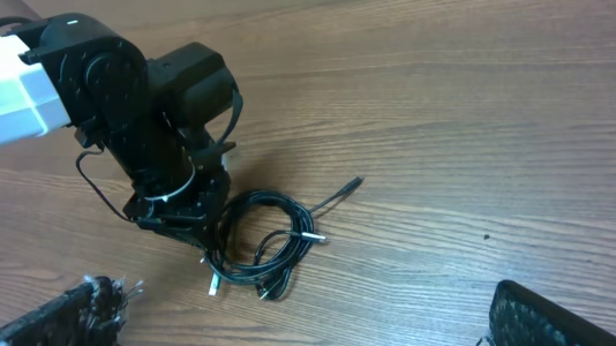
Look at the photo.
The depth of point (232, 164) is 0.570 m.
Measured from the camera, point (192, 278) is 0.502 m away.
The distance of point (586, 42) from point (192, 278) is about 0.597 m.
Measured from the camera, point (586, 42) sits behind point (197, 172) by 0.082 m.
